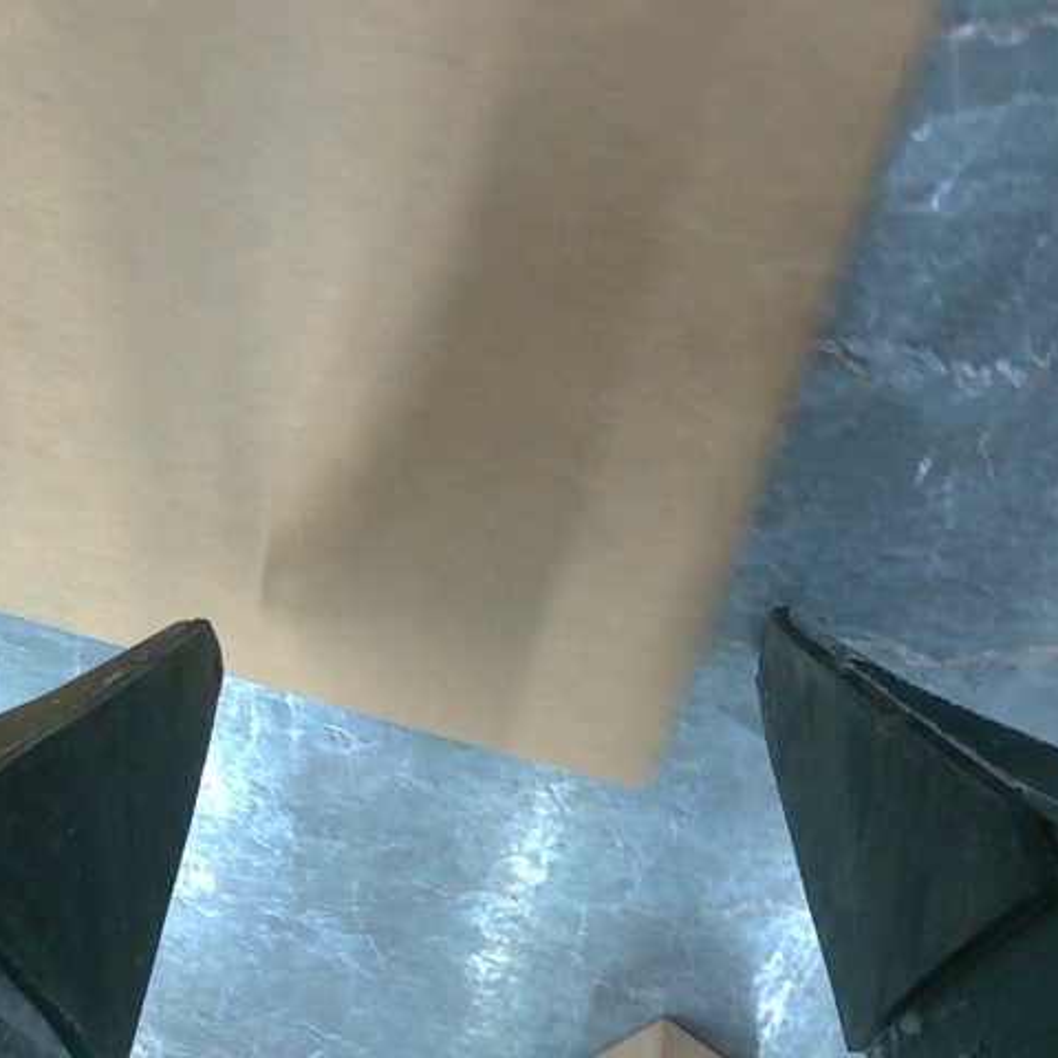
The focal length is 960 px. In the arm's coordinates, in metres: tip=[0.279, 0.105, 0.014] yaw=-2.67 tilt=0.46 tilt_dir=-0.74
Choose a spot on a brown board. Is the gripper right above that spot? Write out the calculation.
Brown board: pixel (126, 314)
Where the gripper would land: (495, 609)
Error right in the picture: about -0.057 m
Error up in the picture: about 0.047 m
Picture right, in the arm's axes = (cos(yaw), sin(yaw)) = (cos(-2.67), sin(-2.67)) = (-0.891, -0.454)
Picture up, in the arm's axes = (-sin(yaw), cos(yaw)) = (0.454, -0.891)
Move = error right * picture right + error up * picture up = -0.057 * (-0.891, -0.454) + 0.047 * (0.454, -0.891) = (0.072, -0.016) m
Goal = tip + move = (0.279, 0.105) + (0.072, -0.016) = (0.351, 0.089) m
Length of the move = sqrt(0.072^2 + (-0.016)^2) = 0.074 m
Lined up (within 0.02 m)? 0.074 >= 0.02, so no
